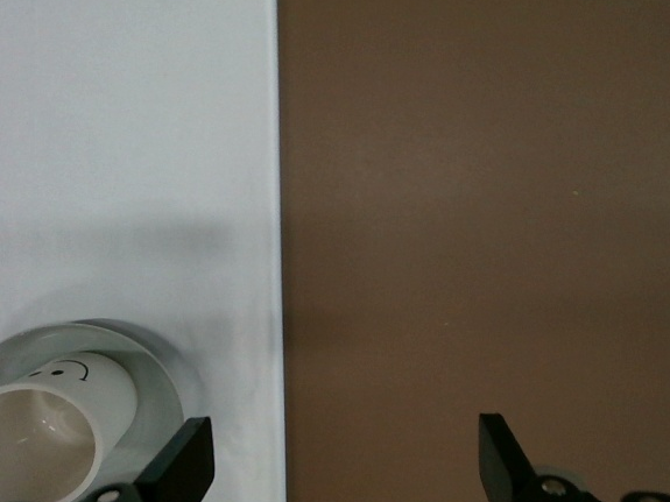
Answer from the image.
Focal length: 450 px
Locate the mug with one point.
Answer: column 58, row 421
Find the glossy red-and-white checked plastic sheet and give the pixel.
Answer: I can't see the glossy red-and-white checked plastic sheet here.
